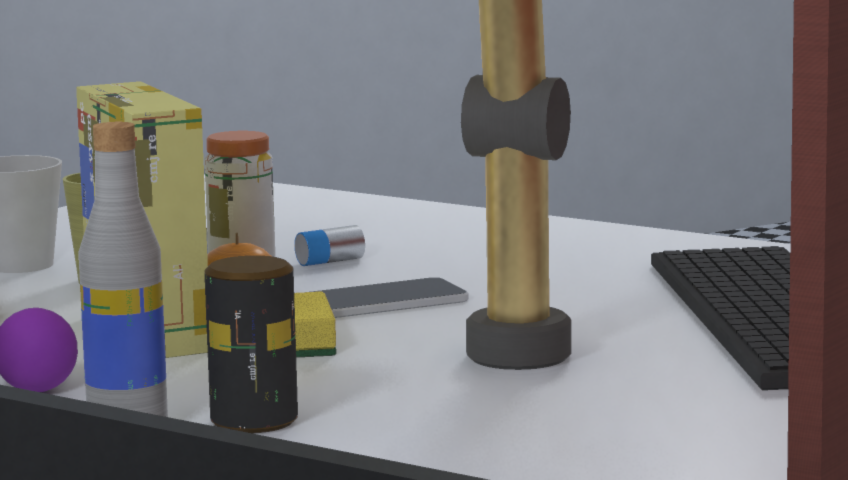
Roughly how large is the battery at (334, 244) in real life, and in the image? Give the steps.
Physical size ≈ 6.7 cm
Endpoints: (295, 250), (364, 240)
Size in the image = √((364 − 295)² + (250 − 240)²) = 70 px
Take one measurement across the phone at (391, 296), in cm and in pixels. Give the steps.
Physical size ≈ 12.6 cm
Endpoints: (329, 304), (461, 288)
Size in the image = √((461 − 329)² + (304 − 288)²) = 133 px
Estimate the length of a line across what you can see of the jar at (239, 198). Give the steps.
Physical size ≈ 10.0 cm
Endpoints: (237, 131), (241, 242)
Size in the image = √((241 − 237)² + (242 − 131)²) = 111 px
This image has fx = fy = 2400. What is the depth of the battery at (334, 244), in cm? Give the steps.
Distance = focal length × physical size ÷ size in the image = 2400 × 6.7 ÷ 70 = 229.7 cm
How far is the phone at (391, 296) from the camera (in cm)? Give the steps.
Distance = focal length × physical size ÷ size in the image = 2400 × 12.6 ÷ 133 = 227.4 cm
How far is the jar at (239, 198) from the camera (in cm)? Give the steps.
Distance = focal length × physical size ÷ size in the image = 2400 × 10.0 ÷ 111 = 216.2 cm
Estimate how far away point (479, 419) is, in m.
1.802
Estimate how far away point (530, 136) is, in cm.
189.6
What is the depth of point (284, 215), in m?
2.547
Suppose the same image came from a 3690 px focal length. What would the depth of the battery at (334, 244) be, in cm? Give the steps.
Distance = focal length × physical size ÷ size in the image = 3690 × 6.7 ÷ 70 = 353.2 cm
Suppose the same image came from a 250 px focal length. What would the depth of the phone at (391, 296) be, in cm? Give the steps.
Distance = focal length × physical size ÷ size in the image = 250 × 12.6 ÷ 133 = 23.7 cm
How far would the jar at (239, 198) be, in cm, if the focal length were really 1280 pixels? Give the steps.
Distance = focal length × physical size ÷ size in the image = 1280 × 10.0 ÷ 111 = 115.3 cm
